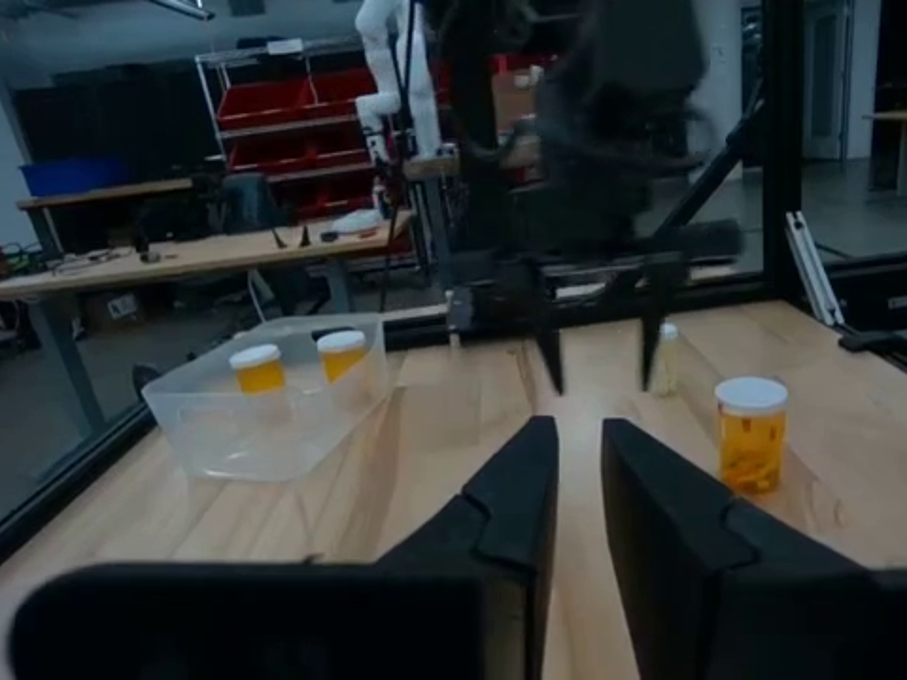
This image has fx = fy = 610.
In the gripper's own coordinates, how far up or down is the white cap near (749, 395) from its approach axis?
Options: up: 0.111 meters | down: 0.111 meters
down: 0.111 meters
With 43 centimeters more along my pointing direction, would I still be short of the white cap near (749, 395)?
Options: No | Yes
No
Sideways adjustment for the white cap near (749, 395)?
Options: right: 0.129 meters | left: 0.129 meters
right: 0.129 meters
